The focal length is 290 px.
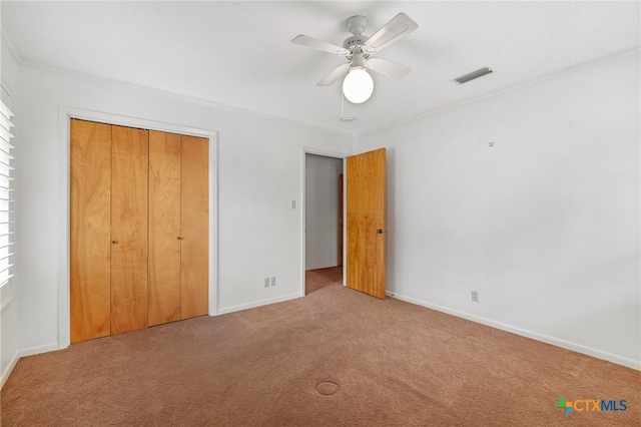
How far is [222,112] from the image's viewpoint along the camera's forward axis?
3.42 metres

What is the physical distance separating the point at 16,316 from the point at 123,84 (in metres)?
2.19

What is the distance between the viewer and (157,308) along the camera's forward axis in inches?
120

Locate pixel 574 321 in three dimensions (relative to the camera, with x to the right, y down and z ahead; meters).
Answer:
(2.21, 0.94, 2.53)

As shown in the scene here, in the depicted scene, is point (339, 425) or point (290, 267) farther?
point (290, 267)

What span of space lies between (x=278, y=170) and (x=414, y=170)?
1790mm

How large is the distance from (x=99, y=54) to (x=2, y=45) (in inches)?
21.7

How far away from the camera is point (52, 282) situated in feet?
8.22

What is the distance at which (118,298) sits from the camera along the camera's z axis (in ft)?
9.32

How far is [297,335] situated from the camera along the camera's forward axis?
2.83 m

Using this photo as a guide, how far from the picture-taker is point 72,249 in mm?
2629

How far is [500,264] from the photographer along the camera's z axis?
3004mm

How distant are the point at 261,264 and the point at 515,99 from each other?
132 inches

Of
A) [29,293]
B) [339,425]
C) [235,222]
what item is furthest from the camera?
[235,222]

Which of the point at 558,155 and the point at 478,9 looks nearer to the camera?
the point at 478,9

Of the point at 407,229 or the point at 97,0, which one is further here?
the point at 407,229

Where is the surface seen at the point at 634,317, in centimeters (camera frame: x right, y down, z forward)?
(243, 80, 225)

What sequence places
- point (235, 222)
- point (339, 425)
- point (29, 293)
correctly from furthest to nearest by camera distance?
point (235, 222)
point (29, 293)
point (339, 425)

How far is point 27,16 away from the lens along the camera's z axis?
6.06ft

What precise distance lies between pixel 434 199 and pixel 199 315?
3107mm

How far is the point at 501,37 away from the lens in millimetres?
2064

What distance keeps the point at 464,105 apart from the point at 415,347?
2640 mm

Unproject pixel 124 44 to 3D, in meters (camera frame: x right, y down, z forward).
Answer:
(-1.45, -1.25, 2.14)
